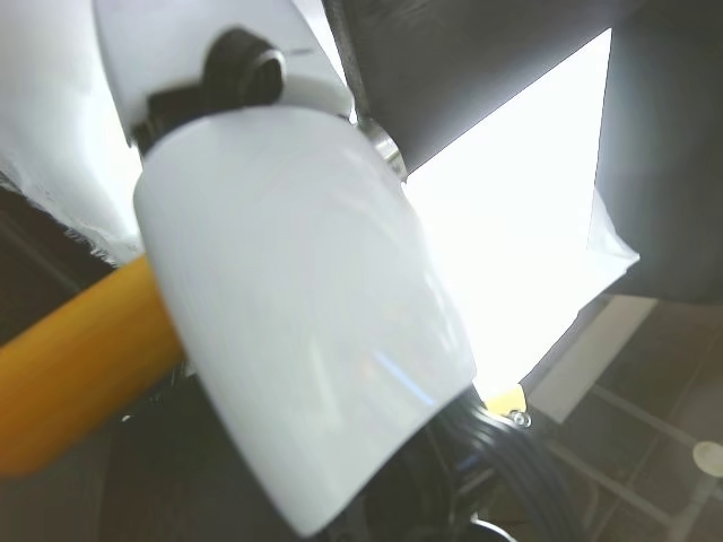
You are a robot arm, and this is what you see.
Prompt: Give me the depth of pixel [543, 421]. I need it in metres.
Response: 2.042

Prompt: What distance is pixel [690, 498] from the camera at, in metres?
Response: 1.819

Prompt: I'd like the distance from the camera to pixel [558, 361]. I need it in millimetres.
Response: 2115

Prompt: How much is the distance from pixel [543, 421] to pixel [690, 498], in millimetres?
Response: 764

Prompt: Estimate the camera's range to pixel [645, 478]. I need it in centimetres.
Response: 192.1

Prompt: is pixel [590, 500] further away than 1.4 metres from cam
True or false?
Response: true

